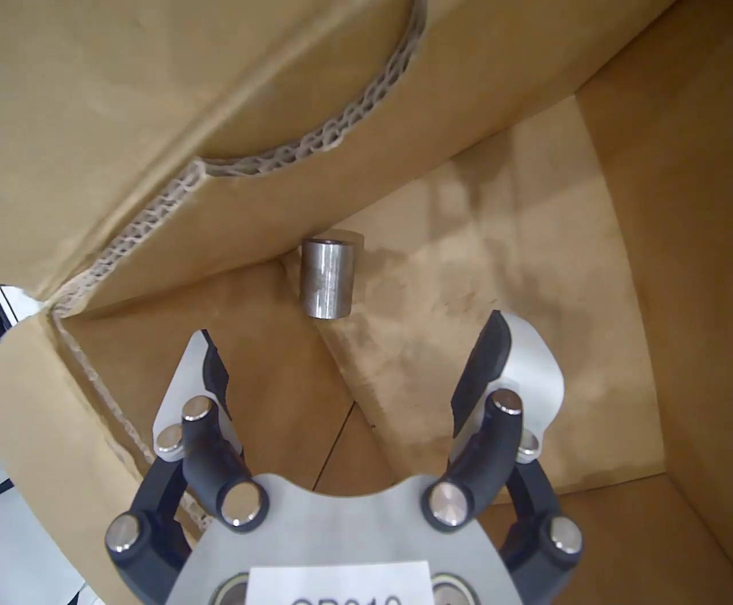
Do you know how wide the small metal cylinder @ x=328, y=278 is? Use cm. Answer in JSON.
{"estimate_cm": 3.9}
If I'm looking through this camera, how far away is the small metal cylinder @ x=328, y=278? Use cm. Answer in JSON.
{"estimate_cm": 19.5}
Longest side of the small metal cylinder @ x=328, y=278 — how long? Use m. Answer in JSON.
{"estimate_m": 0.057}
